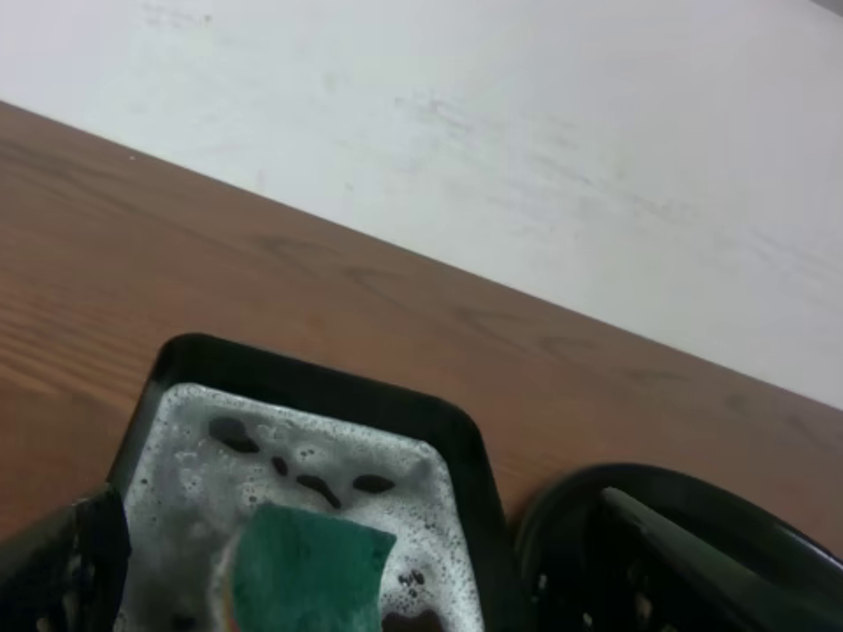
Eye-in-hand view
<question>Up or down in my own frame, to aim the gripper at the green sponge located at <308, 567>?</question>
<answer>down</answer>
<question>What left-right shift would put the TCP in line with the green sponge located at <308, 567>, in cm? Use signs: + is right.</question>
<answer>-1.9</answer>
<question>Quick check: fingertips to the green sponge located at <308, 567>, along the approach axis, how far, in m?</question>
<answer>0.093</answer>
